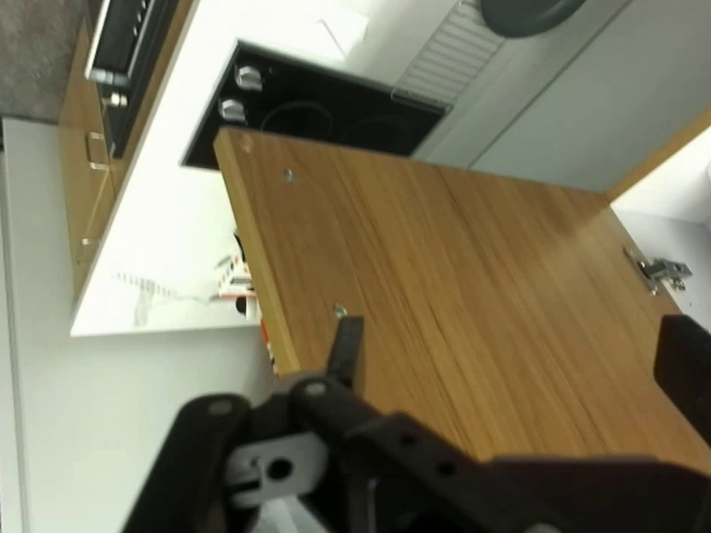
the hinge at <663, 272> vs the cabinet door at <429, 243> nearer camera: The cabinet door
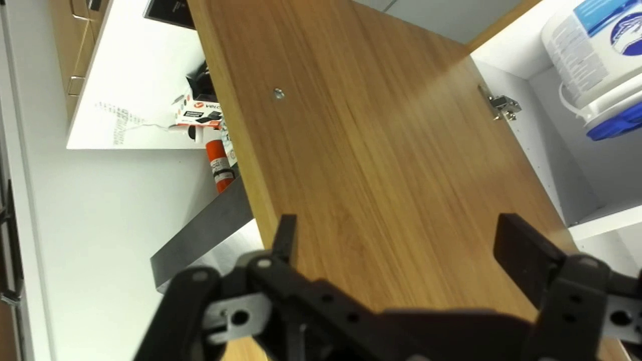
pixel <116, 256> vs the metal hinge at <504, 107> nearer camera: The metal hinge at <504, 107>
